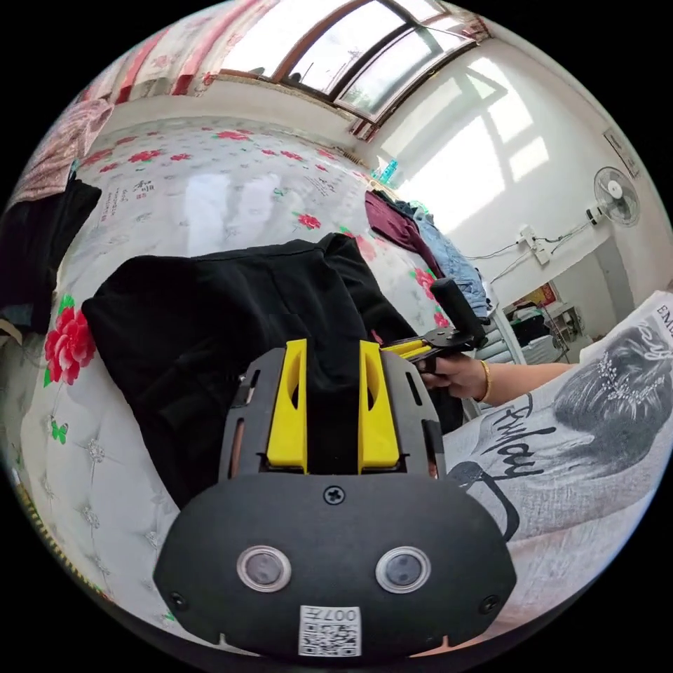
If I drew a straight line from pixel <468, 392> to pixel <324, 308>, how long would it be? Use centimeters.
Looks like 27.9 centimeters.
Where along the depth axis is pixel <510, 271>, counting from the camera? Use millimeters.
The depth is 1114 millimeters.
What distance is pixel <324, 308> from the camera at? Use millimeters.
Estimated at 283 millimeters.
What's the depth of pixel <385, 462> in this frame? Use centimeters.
The depth is 6.0 centimeters.
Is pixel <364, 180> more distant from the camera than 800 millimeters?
Yes
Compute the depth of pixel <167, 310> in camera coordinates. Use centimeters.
Close to 19.5 centimeters.
